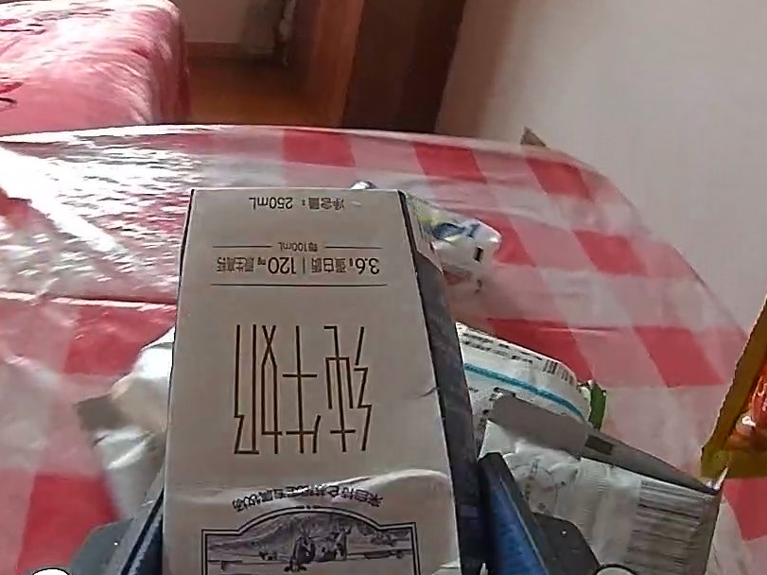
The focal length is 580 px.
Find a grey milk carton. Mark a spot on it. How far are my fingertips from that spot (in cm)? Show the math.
Where the fingertips would meet: at (330, 474), depth ~ 13.1 cm
Grey milk carton: at (322, 534), depth ~ 9.5 cm
Ahead = object depth - fingertip depth = 9.5 - 13.1 = -3.6 cm
Right of the fingertips ~ -0.1 cm
Down from the fingertips ~ 0.1 cm
Distance = sqrt(ahead**2 + right**2 + down**2) = sqrt((-3.6)**2 + (-0.1)**2 + 0.1**2) = 3.6 cm
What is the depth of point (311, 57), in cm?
192.8
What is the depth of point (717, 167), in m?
0.746
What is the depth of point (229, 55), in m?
2.429
